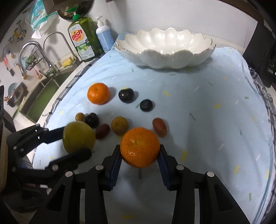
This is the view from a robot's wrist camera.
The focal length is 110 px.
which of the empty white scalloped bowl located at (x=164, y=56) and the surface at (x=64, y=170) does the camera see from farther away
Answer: The empty white scalloped bowl located at (x=164, y=56)
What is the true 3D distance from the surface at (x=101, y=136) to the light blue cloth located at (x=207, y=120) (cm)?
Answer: About 16.8 cm
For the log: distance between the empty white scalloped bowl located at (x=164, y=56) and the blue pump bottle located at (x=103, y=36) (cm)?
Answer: About 32.6 cm
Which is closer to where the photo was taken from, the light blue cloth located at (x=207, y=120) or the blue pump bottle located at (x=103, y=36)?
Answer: The light blue cloth
